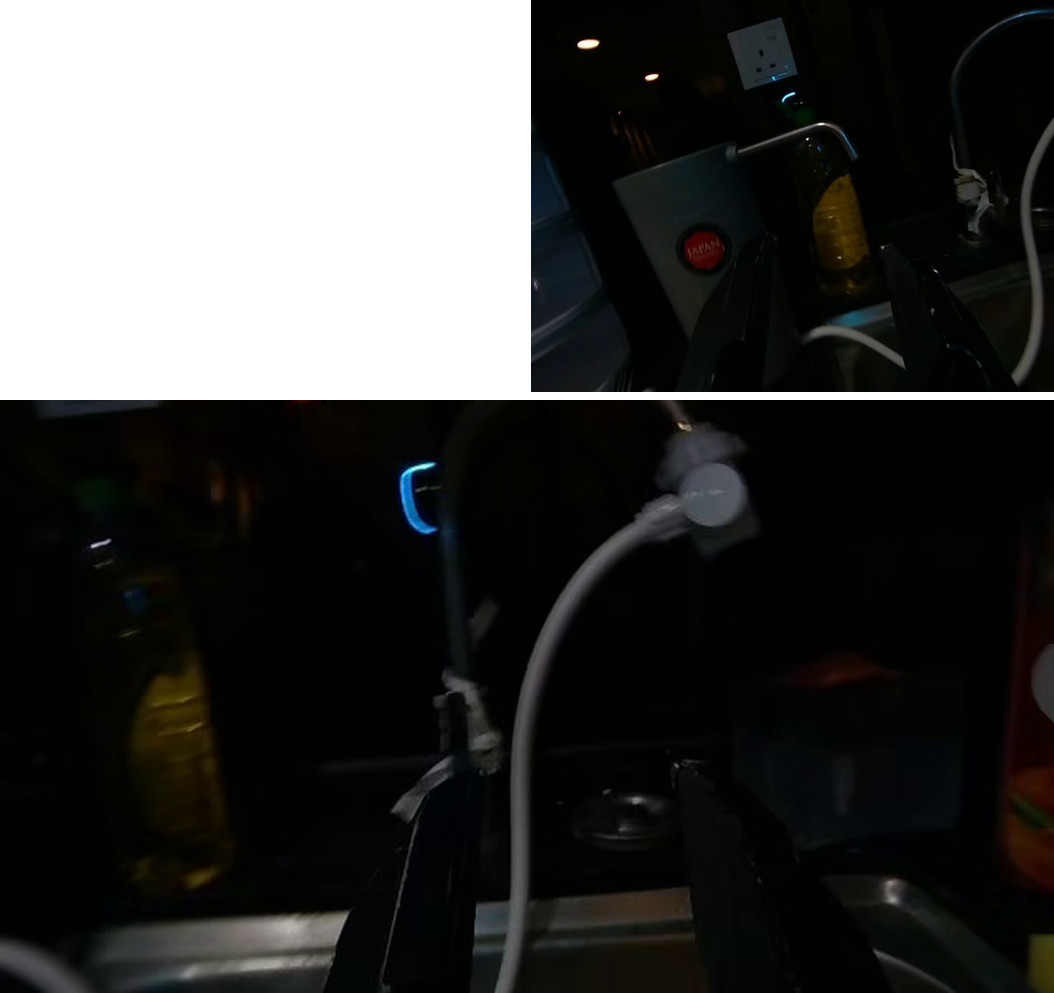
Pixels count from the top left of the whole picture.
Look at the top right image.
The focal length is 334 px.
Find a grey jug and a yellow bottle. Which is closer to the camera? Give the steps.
Grey jug: at (685, 237), depth ~ 30.8 cm
Yellow bottle: at (835, 225), depth ~ 45.2 cm
Comparison: 30.8 < 45.2
Closer: grey jug
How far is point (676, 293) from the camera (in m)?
0.330
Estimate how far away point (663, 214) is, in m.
0.301
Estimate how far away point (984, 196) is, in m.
0.436
